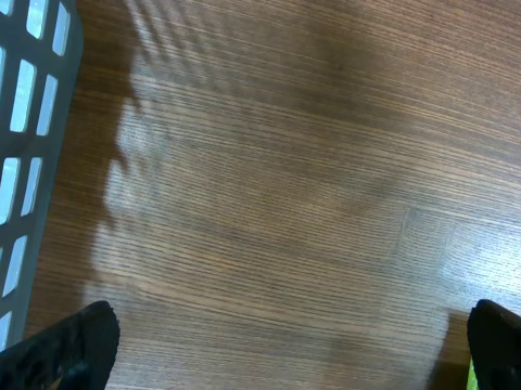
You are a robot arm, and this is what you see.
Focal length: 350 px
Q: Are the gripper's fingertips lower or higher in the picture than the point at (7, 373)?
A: higher
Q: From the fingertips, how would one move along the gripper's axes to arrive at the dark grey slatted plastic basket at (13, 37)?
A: left: 10.6 centimetres, then up: 6.8 centimetres, then forward: 7.4 centimetres
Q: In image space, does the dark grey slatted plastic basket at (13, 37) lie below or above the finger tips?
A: above
